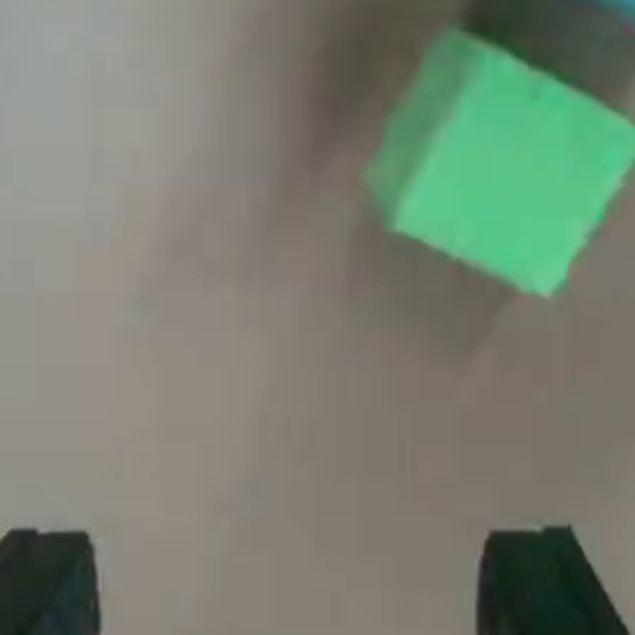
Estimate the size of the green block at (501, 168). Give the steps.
Real span ≈ 8.0 cm
Opposite edges: (397, 111), (598, 222)
Span in the image = sqrt((598 - 397)^2 + (222 - 111)^2) = 230 px
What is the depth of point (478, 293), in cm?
35.3
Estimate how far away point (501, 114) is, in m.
0.272
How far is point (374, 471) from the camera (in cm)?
37.4
